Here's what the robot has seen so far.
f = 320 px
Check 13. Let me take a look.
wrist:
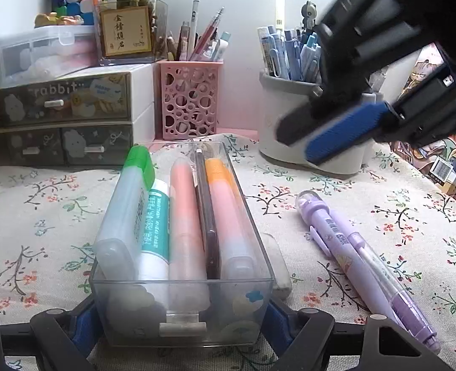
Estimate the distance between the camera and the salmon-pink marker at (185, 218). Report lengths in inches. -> 5.9
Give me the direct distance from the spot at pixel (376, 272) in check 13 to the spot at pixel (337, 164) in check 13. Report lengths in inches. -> 6.3
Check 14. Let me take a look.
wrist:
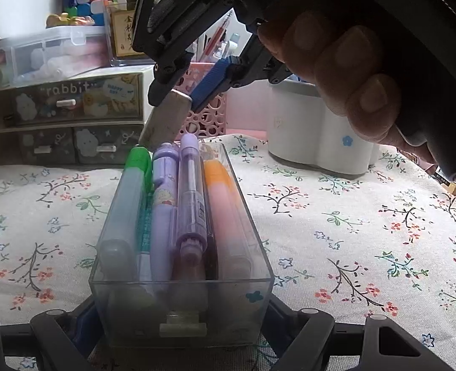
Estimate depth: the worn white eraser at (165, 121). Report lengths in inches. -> 8.9
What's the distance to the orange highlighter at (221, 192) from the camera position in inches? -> 6.7
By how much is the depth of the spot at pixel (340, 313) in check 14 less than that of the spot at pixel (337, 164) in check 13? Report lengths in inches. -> 6.0
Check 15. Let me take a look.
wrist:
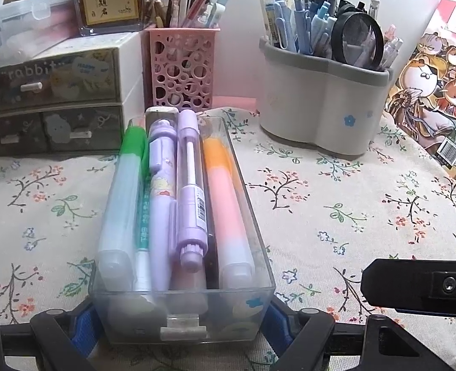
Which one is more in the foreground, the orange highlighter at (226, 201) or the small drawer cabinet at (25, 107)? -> orange highlighter
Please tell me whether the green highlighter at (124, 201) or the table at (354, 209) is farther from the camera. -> table
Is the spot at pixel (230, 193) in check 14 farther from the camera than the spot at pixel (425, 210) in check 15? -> Nope.
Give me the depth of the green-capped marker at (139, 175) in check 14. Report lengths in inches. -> 6.4
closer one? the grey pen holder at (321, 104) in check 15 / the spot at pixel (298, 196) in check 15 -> spot at pixel (298, 196) in check 15
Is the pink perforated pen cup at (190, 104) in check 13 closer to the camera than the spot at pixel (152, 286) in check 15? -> Nope.
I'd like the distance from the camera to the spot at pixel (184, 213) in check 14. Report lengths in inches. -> 5.3
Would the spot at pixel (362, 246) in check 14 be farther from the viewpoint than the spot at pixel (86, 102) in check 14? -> Nope.
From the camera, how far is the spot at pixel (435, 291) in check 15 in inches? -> 3.4
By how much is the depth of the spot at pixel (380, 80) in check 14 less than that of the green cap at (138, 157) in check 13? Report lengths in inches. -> 3.2
